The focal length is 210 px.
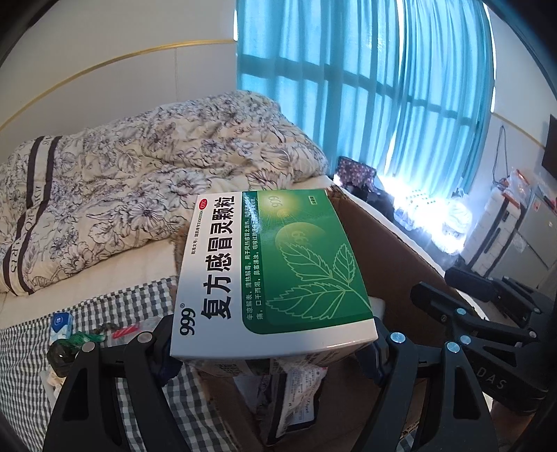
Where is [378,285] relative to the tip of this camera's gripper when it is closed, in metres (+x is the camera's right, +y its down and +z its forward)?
(0.145, 0.029, 0.126)

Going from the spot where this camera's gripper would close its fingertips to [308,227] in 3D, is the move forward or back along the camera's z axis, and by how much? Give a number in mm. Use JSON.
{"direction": "back", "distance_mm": 33}

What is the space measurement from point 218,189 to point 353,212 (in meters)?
0.297

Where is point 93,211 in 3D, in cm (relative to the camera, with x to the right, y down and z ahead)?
(-43.3, -6.5, 39.0)

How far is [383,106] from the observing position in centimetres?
148.1

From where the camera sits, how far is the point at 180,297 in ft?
0.245

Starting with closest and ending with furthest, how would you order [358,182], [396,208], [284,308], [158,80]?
[284,308]
[158,80]
[396,208]
[358,182]

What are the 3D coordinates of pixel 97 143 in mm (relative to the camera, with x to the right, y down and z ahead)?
(-629, -347, 536)

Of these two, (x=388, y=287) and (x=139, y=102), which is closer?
(x=388, y=287)

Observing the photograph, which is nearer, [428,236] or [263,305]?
[263,305]

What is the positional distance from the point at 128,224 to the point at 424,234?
6.195 feet

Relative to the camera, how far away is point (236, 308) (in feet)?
0.236

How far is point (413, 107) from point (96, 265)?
245.3 cm

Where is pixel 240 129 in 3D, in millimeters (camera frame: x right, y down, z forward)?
(-89, -325, 578)

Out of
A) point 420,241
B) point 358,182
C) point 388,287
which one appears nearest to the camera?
point 388,287

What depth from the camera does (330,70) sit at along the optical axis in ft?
3.825

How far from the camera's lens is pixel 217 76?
0.886 metres

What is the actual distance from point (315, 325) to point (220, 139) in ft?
1.975

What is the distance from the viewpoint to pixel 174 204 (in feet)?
1.408

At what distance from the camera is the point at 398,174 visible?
1912 millimetres

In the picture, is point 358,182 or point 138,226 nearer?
point 138,226

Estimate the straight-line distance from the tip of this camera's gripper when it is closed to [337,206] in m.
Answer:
0.201

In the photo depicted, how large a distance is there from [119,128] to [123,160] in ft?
0.529

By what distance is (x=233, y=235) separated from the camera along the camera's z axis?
9.4 centimetres

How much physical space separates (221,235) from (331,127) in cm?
173.1

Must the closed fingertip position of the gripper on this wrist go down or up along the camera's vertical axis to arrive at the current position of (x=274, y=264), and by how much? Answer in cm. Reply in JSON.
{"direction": "up", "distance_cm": 2.4}

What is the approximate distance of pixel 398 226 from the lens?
1495 mm
